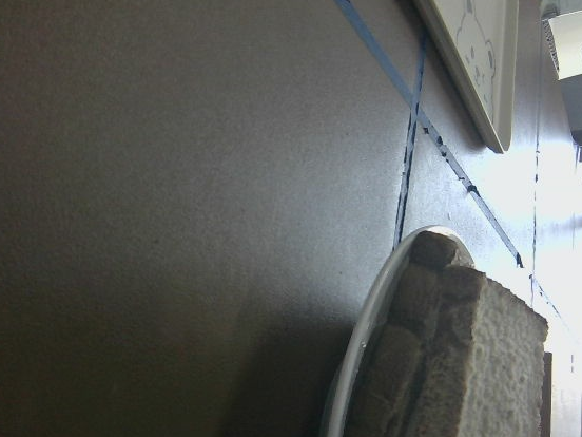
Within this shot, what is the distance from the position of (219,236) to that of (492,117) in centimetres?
35.0

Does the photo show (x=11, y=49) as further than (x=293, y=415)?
No

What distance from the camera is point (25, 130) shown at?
0.340 feet

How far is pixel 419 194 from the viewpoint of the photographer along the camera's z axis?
28.3 centimetres

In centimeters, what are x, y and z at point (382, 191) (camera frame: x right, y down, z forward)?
(4.5, -1.3, 24.2)

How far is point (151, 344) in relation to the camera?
129mm

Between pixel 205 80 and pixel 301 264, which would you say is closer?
pixel 205 80

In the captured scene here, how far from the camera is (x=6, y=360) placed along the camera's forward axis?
0.100 meters

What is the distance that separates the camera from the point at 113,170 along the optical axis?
12.0cm

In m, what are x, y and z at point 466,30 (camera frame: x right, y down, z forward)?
(0.132, -0.142, 0.368)

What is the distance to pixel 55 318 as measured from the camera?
10.8 centimetres

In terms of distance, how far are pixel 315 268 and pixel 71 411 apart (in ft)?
0.342

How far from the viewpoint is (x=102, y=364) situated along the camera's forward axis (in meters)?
0.117

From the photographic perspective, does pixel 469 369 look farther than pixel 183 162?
Yes

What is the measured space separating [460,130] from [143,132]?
0.276 metres

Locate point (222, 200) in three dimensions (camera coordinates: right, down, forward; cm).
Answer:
(-2.1, -0.6, 15.1)

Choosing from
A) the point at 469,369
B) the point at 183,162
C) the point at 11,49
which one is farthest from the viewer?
the point at 469,369

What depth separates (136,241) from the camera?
0.411ft

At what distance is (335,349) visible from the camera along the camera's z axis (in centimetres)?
20.4

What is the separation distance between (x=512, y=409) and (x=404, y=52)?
0.185 metres

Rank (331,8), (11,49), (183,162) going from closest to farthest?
1. (11,49)
2. (183,162)
3. (331,8)

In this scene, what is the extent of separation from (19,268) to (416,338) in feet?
0.437

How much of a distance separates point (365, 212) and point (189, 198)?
0.357ft
